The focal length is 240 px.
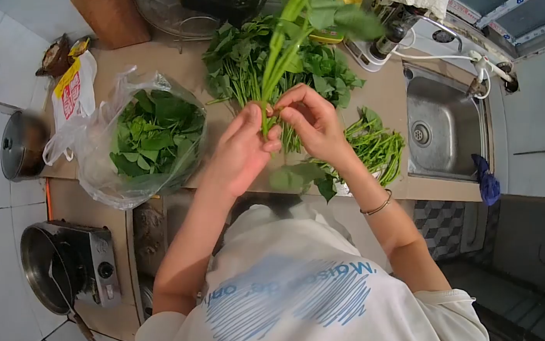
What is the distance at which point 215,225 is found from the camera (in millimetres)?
307

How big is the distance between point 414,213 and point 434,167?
31.54 inches

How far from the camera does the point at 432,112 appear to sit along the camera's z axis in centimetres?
80.2

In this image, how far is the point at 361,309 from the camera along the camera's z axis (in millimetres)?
182

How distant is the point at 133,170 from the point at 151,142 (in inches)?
2.83

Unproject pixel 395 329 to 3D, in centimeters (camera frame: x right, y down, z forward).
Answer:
(11.1, 14.4, 15.9)

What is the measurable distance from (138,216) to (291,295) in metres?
1.05

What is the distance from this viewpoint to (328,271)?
0.23 meters

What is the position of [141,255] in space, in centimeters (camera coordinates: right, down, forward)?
(-63.4, 39.6, 96.3)

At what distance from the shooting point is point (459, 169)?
75.6 centimetres

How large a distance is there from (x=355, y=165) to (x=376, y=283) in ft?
0.56

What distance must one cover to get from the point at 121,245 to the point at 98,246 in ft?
0.31

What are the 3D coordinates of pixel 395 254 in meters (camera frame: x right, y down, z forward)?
(0.208, 0.141, 0.347)

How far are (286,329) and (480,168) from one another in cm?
89.1

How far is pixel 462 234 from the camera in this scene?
159.6 centimetres

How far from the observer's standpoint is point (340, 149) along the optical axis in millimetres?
311

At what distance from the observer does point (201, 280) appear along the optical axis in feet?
1.01

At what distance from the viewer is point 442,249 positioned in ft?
5.18
